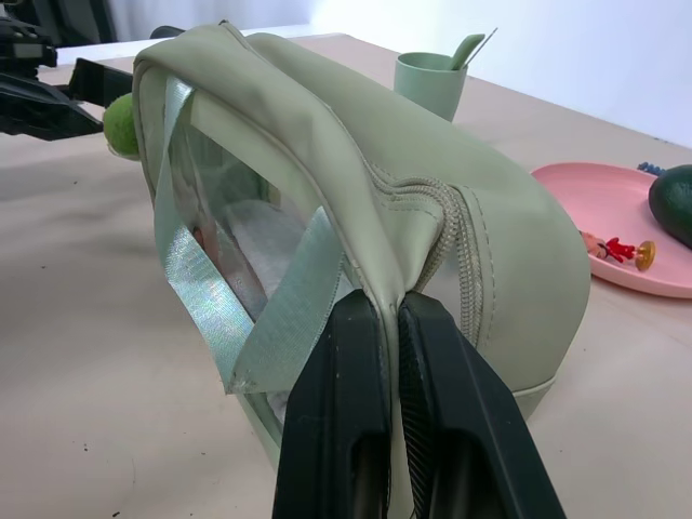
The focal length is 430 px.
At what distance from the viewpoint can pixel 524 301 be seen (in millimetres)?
115

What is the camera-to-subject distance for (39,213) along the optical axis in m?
0.358

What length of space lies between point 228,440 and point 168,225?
0.113 m

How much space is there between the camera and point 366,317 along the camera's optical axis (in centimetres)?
7.9

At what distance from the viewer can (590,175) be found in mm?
444

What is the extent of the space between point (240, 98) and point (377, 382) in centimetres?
11.9

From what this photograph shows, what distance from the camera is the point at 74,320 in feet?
0.885

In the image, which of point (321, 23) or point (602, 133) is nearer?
point (602, 133)

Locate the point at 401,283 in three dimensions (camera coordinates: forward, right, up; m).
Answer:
(0.093, 0.013, -0.005)

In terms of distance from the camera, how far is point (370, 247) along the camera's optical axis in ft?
0.320

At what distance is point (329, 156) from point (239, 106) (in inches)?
2.14

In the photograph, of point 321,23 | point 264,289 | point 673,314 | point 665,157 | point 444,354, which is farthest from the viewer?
point 321,23

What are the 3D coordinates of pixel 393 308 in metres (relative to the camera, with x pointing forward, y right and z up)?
(0.088, 0.011, -0.010)

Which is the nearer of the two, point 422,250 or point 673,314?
point 422,250

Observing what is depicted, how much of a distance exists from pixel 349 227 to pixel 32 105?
0.820 feet

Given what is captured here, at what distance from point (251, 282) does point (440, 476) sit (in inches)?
6.20

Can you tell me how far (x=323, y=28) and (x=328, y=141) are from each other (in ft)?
3.146

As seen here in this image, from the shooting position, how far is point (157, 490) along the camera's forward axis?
0.196 m

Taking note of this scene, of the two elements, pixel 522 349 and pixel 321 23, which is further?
pixel 321 23

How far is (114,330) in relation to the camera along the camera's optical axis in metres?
0.266

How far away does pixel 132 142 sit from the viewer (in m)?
0.254

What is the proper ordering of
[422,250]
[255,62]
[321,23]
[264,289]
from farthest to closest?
[321,23] > [264,289] > [255,62] > [422,250]

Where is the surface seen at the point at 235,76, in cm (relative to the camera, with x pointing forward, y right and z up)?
(15.1, -3.8, 6.5)
